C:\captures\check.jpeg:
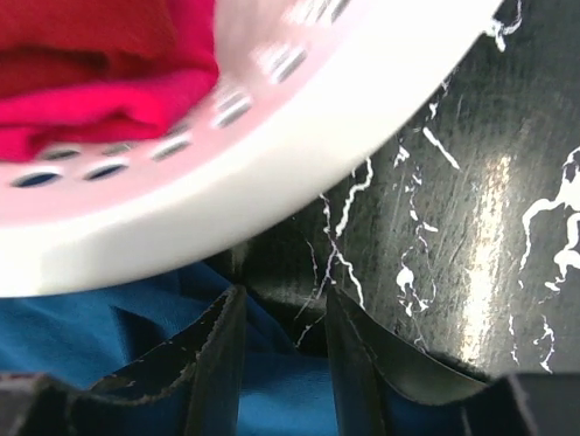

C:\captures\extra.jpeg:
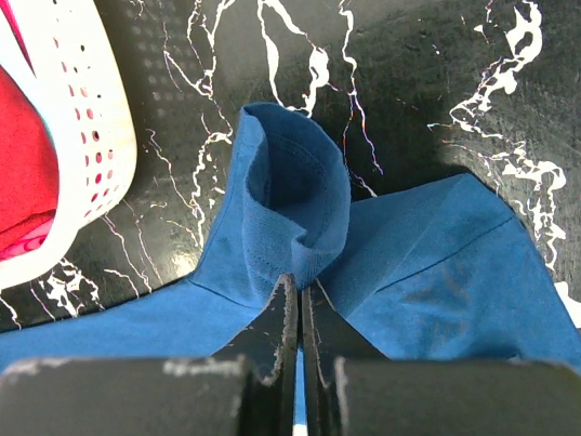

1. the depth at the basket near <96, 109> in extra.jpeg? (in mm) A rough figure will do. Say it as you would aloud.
Two hundred thirty-five millimetres.
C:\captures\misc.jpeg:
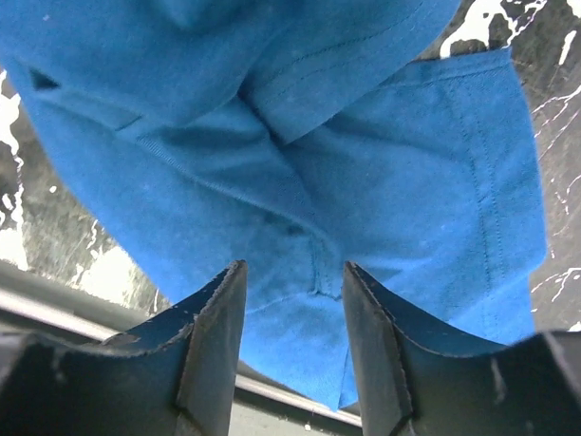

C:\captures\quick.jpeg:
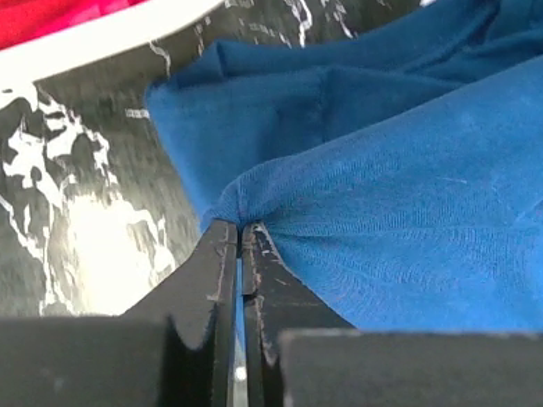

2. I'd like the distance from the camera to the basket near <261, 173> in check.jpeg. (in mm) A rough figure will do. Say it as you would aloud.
Fifty-seven millimetres.
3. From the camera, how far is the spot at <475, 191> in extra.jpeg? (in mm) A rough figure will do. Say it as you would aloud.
Two hundred thirty millimetres.
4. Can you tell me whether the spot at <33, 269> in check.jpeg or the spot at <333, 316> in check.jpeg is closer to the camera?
The spot at <33, 269> in check.jpeg.
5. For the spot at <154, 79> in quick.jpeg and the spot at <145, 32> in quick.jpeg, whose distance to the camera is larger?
The spot at <154, 79> in quick.jpeg.
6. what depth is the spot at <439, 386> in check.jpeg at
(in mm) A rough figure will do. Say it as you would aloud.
Sixty-nine millimetres.
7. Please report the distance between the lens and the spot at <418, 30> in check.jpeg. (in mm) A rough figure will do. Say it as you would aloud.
Fifty-three millimetres.
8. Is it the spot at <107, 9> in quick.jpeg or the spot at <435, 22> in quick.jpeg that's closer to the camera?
The spot at <107, 9> in quick.jpeg.
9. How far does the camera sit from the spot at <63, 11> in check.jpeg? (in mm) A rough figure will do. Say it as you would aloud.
Seventy-six millimetres.
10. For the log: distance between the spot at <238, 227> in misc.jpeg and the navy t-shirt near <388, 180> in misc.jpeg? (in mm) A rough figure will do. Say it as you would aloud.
Sixty-six millimetres.
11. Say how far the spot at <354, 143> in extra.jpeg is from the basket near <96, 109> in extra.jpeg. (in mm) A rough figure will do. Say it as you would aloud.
One hundred forty-four millimetres.
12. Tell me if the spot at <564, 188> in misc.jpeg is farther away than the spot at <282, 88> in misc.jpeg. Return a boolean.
True
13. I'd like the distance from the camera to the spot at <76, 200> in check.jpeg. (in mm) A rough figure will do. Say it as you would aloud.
Sixty-two millimetres.
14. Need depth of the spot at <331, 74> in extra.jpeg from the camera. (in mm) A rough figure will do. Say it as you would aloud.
Two hundred forty millimetres.
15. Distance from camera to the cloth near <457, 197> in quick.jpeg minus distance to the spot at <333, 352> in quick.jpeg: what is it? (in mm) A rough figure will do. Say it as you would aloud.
One hundred forty-one millimetres.
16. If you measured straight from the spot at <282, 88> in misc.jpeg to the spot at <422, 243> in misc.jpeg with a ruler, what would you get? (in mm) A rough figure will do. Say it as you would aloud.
Ninety-seven millimetres.
